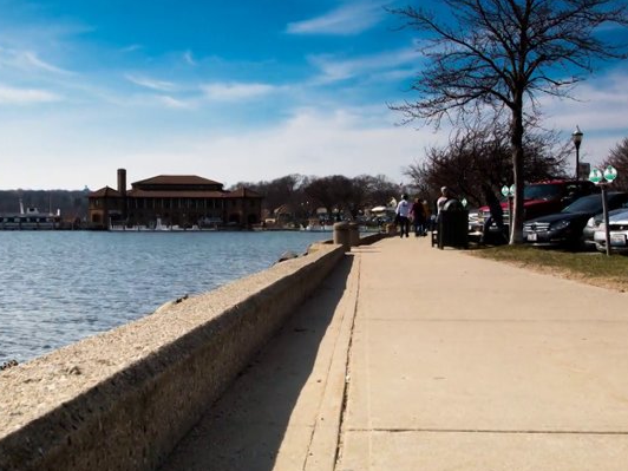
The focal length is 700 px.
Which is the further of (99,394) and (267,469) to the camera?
(267,469)

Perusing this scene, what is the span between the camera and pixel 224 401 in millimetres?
4532

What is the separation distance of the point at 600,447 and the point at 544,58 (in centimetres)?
1910

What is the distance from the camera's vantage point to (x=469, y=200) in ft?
172

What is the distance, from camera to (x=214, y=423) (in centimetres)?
406

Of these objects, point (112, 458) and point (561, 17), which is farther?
point (561, 17)

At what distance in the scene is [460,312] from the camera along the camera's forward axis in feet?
26.5

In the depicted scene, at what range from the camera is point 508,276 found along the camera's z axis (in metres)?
12.1

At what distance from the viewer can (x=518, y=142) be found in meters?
20.7

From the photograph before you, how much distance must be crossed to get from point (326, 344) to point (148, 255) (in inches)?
1687

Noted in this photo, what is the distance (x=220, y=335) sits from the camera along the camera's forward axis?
14.9 ft

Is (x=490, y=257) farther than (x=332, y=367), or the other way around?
(x=490, y=257)

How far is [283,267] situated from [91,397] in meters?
7.65

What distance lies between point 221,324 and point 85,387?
2030 millimetres

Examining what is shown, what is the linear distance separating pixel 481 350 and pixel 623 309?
2962 mm

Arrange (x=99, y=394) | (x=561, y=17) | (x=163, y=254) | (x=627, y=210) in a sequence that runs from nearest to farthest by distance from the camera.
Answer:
(x=99, y=394) → (x=627, y=210) → (x=561, y=17) → (x=163, y=254)

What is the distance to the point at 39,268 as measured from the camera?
34335 mm

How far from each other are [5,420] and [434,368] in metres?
3.55

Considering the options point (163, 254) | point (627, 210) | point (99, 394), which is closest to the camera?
point (99, 394)

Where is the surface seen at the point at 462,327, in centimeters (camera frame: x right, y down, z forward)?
(148, 92, 703)

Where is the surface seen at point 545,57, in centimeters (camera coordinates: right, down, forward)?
(682, -524, 2067)

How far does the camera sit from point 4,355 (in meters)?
10.7

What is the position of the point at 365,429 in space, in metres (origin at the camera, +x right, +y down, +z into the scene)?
(0.28, 1.07, 3.85)
